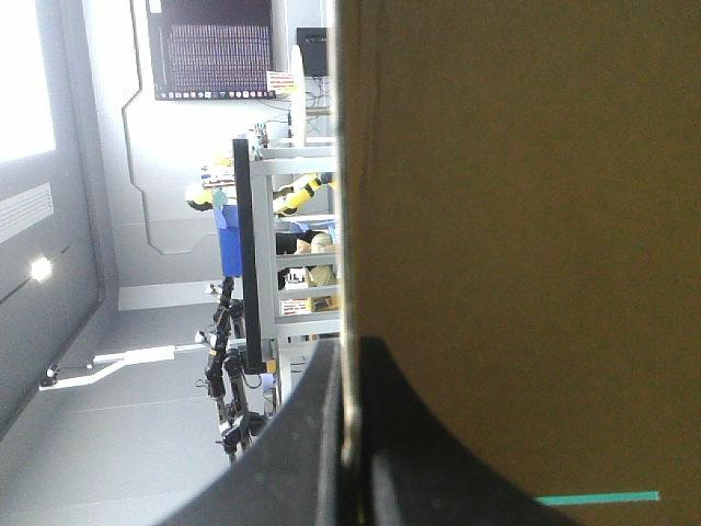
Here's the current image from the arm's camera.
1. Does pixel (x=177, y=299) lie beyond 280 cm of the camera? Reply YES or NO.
YES.
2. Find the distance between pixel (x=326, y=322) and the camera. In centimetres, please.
184.0
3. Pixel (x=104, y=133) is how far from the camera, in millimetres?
4832
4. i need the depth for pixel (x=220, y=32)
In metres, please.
4.886
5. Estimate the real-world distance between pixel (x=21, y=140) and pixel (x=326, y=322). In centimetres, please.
320.1
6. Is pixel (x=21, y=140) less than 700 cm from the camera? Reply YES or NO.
YES.
